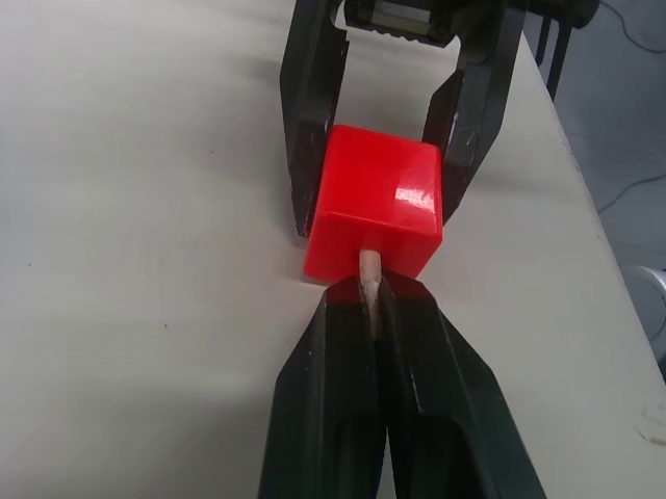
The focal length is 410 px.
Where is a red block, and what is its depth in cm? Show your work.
Position in the image: (377, 208)
Edges: (317, 201), (443, 225)
Span in the image = √((443 - 317)² + (225 - 201)²) = 128 px
Real span ≈ 2.9 cm
Depth = focal length · real span / span in the image = 410 · 2.9 / 128 = 9.3 cm
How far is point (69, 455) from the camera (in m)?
0.09
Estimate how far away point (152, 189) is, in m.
0.13
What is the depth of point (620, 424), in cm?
10.7
